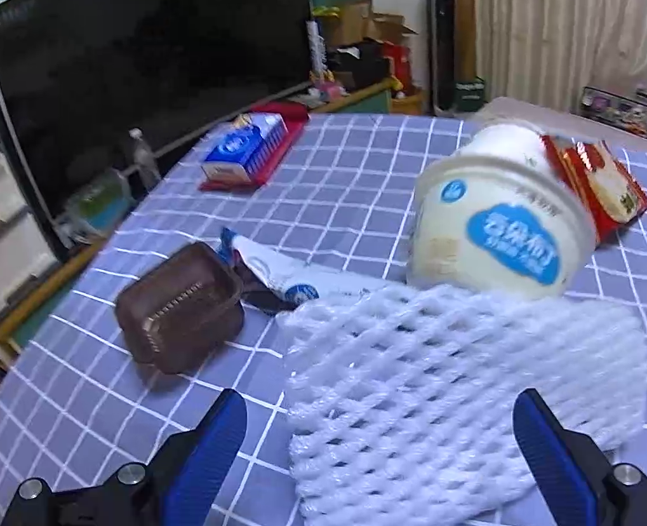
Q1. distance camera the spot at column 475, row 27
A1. 2.146 m.

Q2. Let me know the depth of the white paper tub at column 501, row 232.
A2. 0.138 m.

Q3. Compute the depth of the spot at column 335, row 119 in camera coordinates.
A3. 0.379 m.

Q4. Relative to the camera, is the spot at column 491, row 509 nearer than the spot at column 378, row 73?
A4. Yes.

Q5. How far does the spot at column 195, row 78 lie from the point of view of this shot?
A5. 1.395 m.

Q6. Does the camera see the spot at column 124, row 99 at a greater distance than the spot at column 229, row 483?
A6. Yes.

